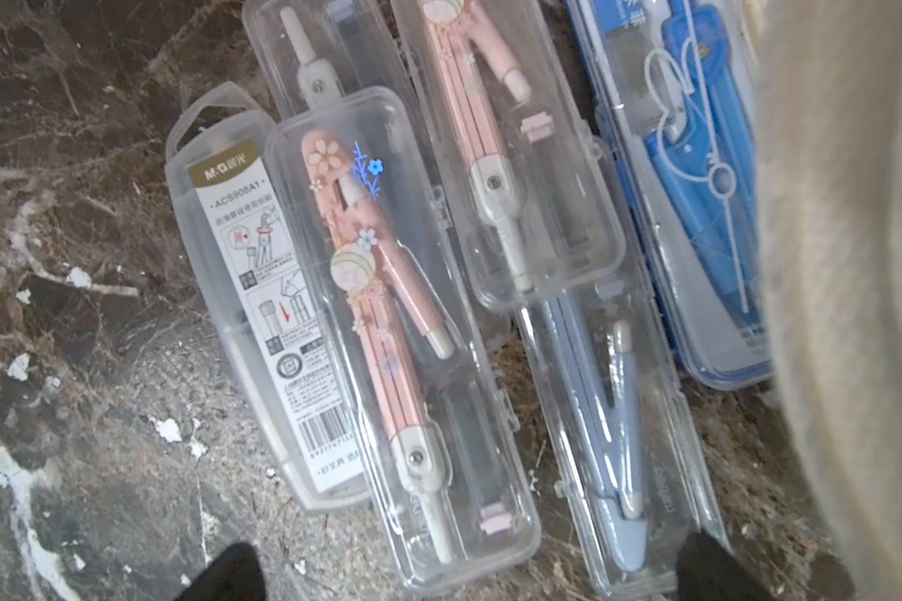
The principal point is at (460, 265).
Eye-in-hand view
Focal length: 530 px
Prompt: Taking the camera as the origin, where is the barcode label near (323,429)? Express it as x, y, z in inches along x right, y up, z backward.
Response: (-1.8, -2.0, -6.8)

